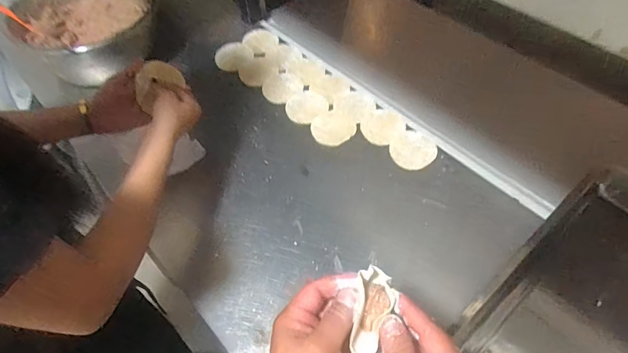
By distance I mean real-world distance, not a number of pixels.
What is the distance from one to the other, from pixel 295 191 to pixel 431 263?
240mm

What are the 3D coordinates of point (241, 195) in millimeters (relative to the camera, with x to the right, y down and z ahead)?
(-120, 32, 665)

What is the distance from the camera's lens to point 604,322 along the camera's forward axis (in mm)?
675

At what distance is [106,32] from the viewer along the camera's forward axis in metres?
0.78

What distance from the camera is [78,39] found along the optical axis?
2.661ft

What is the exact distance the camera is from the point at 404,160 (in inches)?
27.61

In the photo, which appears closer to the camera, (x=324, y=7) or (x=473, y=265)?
(x=473, y=265)

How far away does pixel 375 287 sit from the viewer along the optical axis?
1.197 feet

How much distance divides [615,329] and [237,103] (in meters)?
0.76

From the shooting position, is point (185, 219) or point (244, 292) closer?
point (244, 292)

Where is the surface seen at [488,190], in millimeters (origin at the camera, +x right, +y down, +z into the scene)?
(283, 22, 657)

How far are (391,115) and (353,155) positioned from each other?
0.12 metres

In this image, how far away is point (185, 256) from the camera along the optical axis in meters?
0.76

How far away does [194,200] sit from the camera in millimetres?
742

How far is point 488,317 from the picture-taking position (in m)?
0.53

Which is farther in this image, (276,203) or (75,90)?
(75,90)

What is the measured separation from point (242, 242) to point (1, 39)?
793 mm

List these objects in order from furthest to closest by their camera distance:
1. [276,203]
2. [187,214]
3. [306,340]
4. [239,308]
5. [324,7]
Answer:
[324,7] → [187,214] → [276,203] → [239,308] → [306,340]

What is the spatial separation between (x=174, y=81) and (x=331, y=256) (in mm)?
364

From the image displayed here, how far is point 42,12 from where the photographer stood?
769 mm

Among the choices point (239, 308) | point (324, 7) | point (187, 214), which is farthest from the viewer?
point (324, 7)

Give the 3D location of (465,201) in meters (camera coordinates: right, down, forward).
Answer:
(0.243, 0.041, 0.648)

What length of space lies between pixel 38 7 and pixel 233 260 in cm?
62.2
